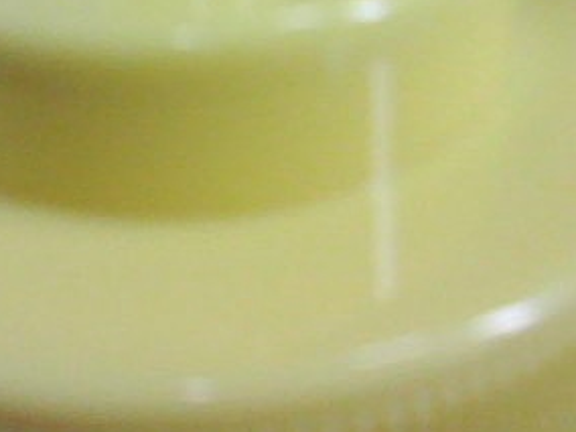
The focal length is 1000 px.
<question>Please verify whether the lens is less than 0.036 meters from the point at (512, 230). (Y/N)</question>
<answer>N</answer>
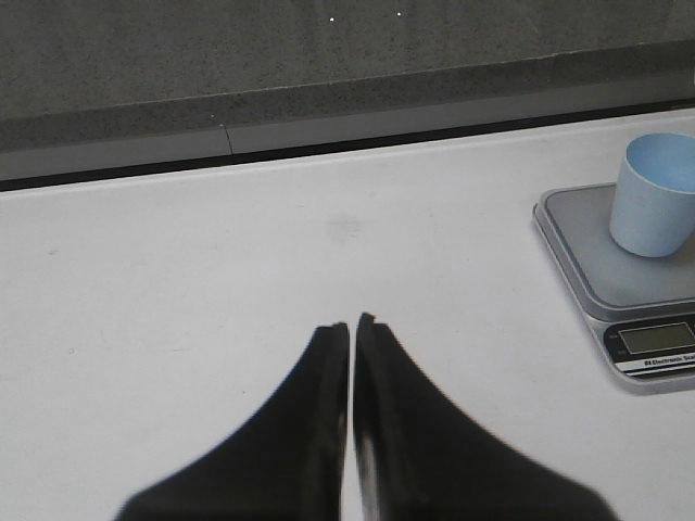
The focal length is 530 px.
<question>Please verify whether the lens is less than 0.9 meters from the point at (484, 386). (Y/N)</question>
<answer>Y</answer>
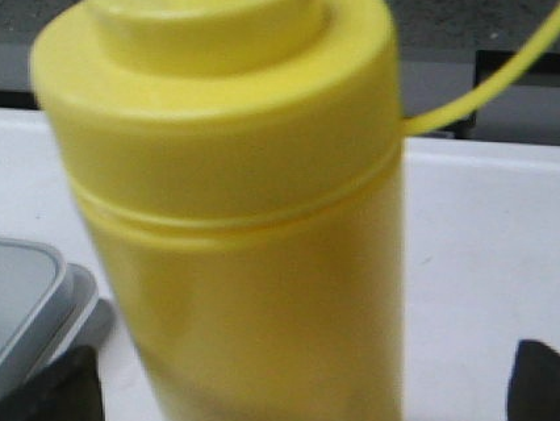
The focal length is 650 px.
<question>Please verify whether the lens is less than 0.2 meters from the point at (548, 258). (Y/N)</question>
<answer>N</answer>
